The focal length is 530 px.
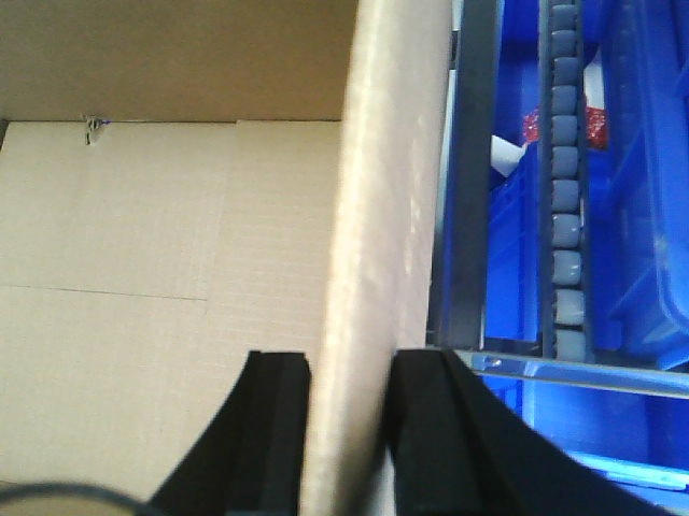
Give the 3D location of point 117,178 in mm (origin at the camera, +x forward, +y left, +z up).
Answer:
(374, 157, 43)

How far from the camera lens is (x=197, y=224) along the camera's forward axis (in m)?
0.349

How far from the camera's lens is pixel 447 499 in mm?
72

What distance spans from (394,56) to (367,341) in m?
0.054

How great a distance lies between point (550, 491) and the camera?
66 mm

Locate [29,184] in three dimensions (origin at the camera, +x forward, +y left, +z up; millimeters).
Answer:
(388, 226, 40)

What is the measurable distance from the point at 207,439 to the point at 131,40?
0.881 feet

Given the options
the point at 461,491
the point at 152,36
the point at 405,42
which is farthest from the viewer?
the point at 152,36

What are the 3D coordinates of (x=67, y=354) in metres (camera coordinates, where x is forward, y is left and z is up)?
(0.341, 0.175, -0.073)

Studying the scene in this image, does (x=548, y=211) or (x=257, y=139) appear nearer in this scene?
(x=257, y=139)

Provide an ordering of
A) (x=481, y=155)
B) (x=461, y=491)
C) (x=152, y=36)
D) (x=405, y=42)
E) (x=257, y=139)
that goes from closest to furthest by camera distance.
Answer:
(x=461, y=491) → (x=405, y=42) → (x=152, y=36) → (x=257, y=139) → (x=481, y=155)

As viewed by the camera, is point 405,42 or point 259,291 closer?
point 405,42

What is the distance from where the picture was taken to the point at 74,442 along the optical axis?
325 mm

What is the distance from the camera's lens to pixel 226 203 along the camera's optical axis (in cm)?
35.0

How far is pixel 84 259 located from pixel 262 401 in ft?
1.021

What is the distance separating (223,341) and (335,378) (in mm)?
251

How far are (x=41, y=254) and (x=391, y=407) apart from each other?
34.5 centimetres

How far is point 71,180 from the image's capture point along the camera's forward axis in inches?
15.07

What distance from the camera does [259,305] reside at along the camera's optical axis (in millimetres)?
323

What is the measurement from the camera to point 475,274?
418 millimetres

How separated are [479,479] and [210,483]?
37 millimetres

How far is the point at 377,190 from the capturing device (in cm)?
9.4

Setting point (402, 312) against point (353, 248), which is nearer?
point (353, 248)
